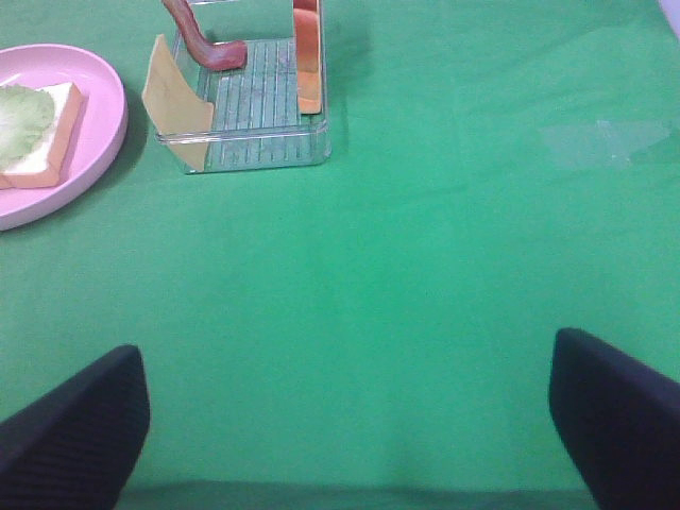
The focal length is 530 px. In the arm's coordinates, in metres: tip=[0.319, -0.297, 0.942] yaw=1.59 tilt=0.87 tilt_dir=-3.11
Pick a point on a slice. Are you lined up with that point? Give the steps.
Slice: at (38, 169)
Spot straight below the gripper: (332, 469)
Error right in the image ≈ -0.231 m
Error up in the image ≈ 0.217 m
Image right, in the arm's axes = (cos(yaw), sin(yaw)) = (cos(1.59), sin(1.59)) = (-0.019, 1.000)
Image up, in the arm's axes = (-sin(yaw), cos(yaw)) = (-1.000, -0.019)
Move = error right × image right + error up × image up = -0.231 × (-0.019, 1.000) + 0.217 × (-1.000, -0.019) = (-0.213, -0.235) m
Goal = tip + move = (0.319, -0.297) + (-0.213, -0.235) = (0.106, -0.532) m
Distance to move = √((-0.213)² + (-0.235)²) = 0.317 m
Lined up (within 0.02 m)? 0.317 ≥ 0.02, so no
